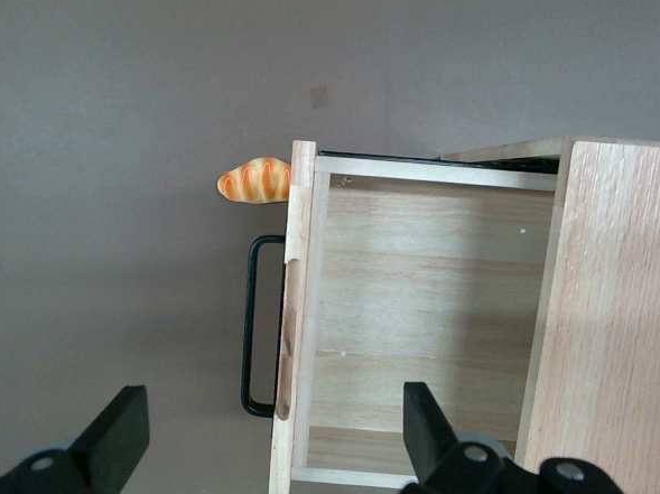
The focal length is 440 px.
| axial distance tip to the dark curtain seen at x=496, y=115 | can't see any dark curtain |
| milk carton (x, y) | not visible |
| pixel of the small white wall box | can't see any small white wall box |
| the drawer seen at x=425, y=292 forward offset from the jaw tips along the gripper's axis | 26.1 centimetres |
